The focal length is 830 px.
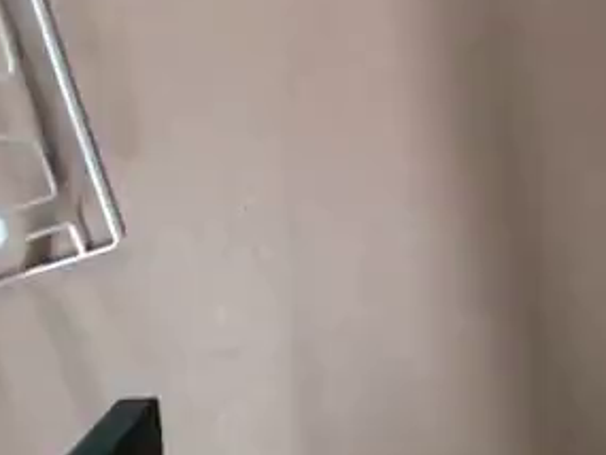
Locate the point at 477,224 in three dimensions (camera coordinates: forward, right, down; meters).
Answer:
(0.593, 0.127, -0.002)

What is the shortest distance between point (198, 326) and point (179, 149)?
0.128m

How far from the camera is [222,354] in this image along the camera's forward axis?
628 millimetres

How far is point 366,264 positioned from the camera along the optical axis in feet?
1.989

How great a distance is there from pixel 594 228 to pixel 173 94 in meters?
0.318

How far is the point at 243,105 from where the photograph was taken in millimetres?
597

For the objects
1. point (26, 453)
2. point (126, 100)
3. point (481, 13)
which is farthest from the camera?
point (26, 453)

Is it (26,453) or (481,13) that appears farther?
(26,453)

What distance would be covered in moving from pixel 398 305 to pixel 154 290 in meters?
0.175

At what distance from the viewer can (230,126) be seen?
601mm

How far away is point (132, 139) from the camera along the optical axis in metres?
0.610

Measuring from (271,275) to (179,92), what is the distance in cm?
14.5

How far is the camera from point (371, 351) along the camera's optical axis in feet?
2.021

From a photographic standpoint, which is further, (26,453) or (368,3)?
(26,453)

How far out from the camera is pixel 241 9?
58.7cm

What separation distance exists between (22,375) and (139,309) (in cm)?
9.6

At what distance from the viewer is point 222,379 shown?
0.631m

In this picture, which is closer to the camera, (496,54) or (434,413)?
(496,54)

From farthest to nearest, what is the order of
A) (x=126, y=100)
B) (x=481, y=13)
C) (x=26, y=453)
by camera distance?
(x=26, y=453) → (x=126, y=100) → (x=481, y=13)

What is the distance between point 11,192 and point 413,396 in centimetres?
32.1

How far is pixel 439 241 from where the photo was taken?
0.598m

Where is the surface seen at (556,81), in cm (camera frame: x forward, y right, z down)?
(57.0, 18.2, -10.5)

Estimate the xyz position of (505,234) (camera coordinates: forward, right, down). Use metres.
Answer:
(0.592, 0.147, 0.006)
